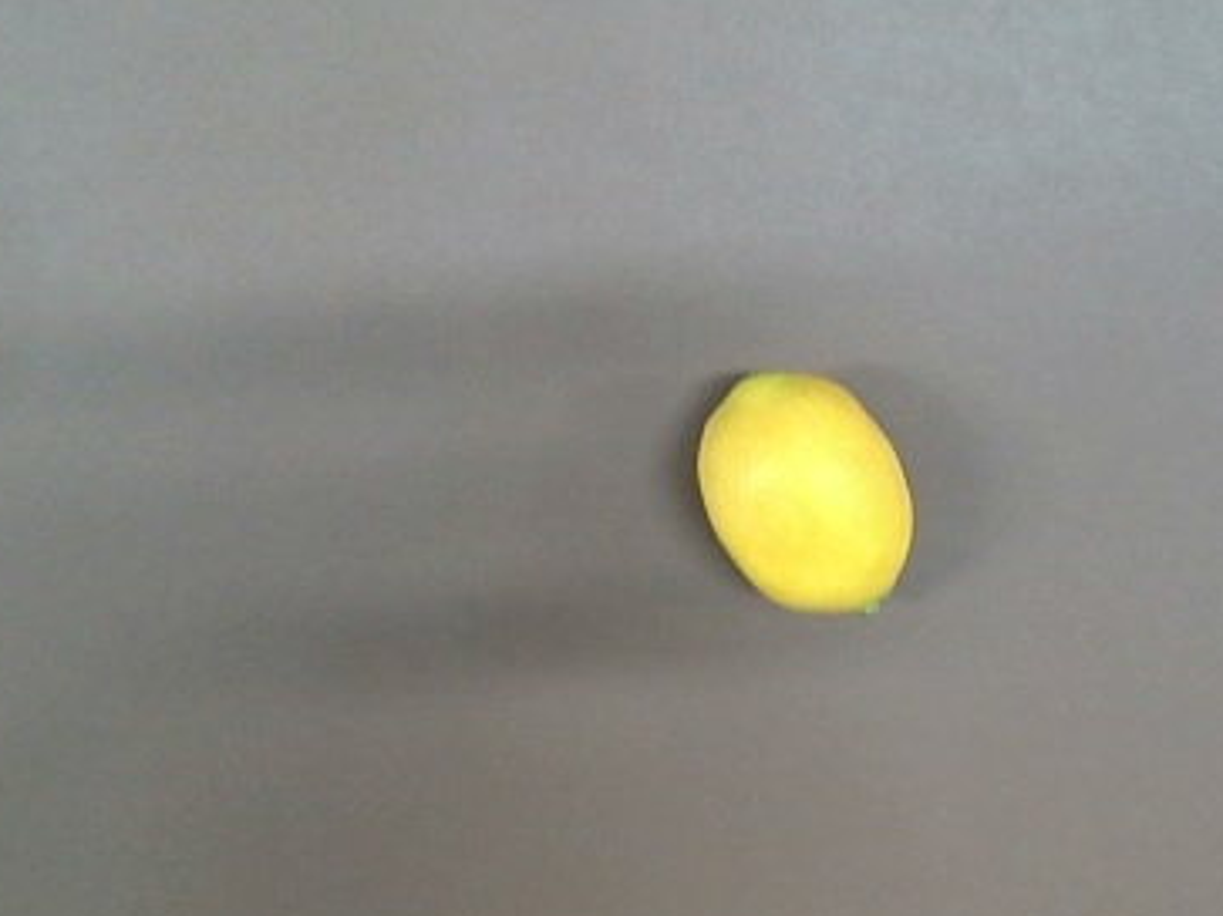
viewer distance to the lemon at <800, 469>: 0.409 m
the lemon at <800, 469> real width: 0.066 m
